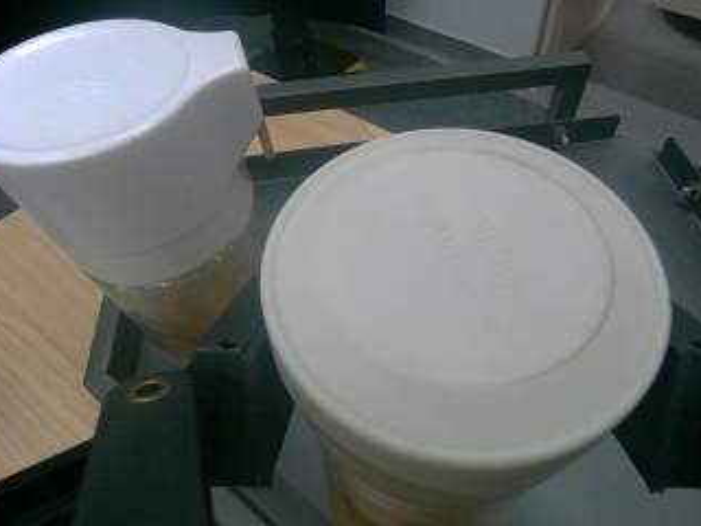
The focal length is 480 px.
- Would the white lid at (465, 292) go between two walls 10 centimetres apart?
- Yes
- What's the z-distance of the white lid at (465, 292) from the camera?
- Around 6.5 centimetres.
